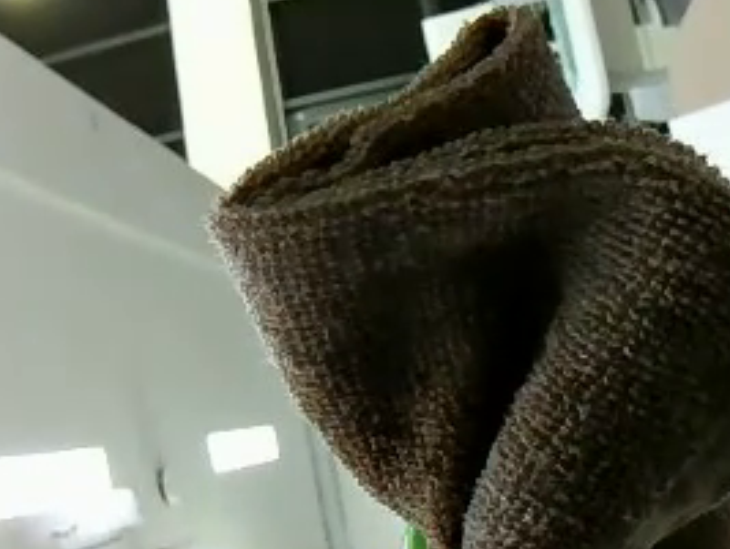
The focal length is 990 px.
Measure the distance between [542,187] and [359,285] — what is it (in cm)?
2.5

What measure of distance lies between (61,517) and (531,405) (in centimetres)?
310.0

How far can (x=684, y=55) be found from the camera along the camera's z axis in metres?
1.02

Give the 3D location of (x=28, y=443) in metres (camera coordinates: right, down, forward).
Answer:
(-1.022, 0.506, 2.875)

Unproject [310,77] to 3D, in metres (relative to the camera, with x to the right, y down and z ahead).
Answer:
(-0.364, -1.269, 6.359)

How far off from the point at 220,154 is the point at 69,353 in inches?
113.42

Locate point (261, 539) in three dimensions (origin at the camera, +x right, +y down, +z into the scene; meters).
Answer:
(-0.510, 1.264, 4.647)

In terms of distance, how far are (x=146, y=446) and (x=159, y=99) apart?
2.97m

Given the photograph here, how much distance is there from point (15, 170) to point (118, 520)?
4.043ft

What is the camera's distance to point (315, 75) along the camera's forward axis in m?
6.36

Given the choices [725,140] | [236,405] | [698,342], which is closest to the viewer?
[698,342]

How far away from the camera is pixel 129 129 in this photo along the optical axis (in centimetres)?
422.2

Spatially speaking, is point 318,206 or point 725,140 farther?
point 725,140

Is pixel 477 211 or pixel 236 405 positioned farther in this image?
pixel 236 405

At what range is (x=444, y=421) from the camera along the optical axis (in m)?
0.12

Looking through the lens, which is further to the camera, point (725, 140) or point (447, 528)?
point (725, 140)

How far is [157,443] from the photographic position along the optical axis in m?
3.79

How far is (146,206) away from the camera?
4.26 meters

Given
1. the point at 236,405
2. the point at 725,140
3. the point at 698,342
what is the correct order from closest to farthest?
the point at 698,342
the point at 725,140
the point at 236,405

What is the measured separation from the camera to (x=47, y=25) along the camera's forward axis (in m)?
6.13

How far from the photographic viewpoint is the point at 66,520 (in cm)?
297.9

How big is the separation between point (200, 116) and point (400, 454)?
6.07 metres

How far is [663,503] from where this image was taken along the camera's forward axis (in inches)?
4.49
